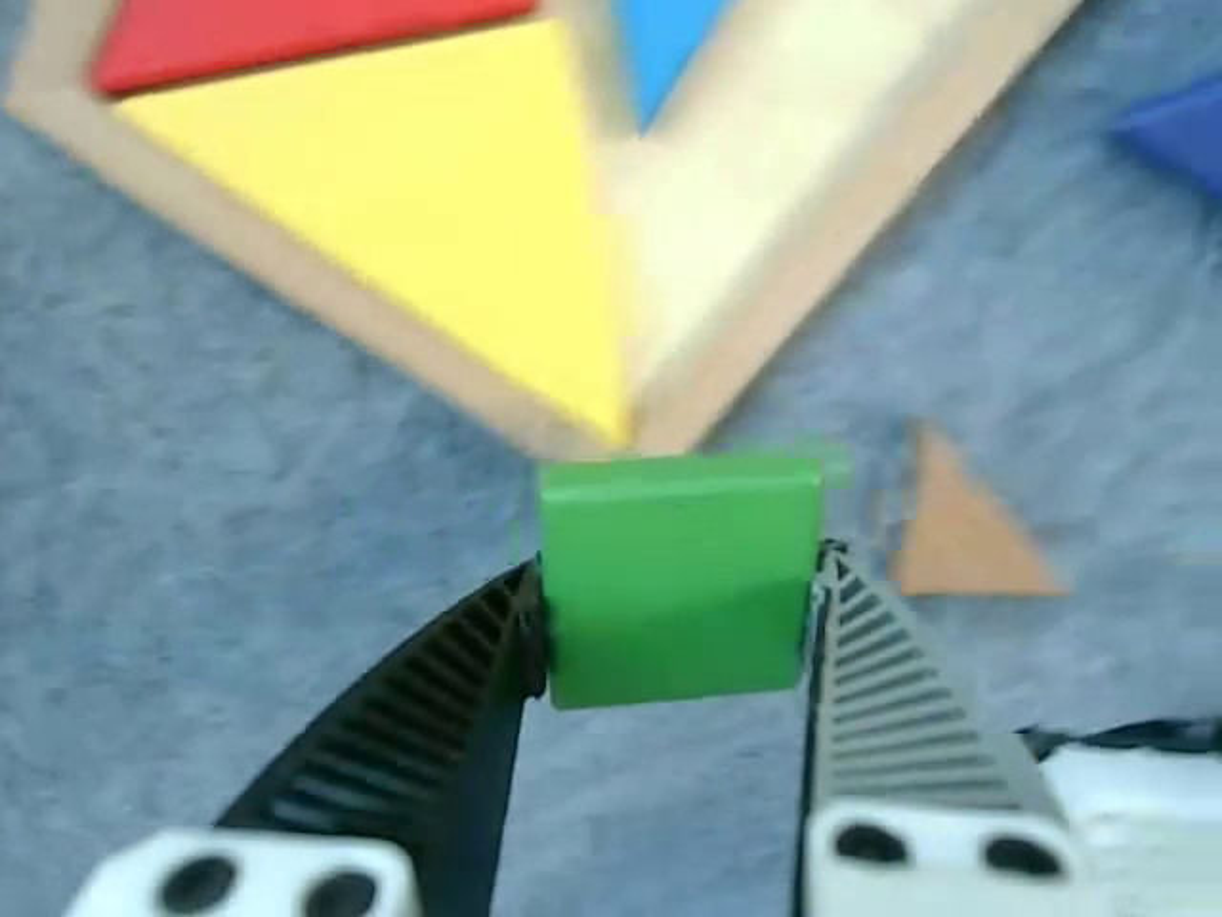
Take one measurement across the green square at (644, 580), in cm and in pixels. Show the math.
True span ≈ 3.6 cm
Endpoints: (545, 587), (812, 570)
Apparent span = √((812 − 545)² + (587 − 570)²) = 268 px
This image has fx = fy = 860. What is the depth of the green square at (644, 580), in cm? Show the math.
Depth = focal length × true span / apparent span = 860 × 3.6 / 268 = 11.6 cm
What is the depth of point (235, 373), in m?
0.15
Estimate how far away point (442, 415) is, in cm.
15.6
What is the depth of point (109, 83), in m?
0.12
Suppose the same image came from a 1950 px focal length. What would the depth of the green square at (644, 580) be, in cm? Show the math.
Depth = focal length × true span / apparent span = 1950 × 3.6 / 268 = 26.2 cm
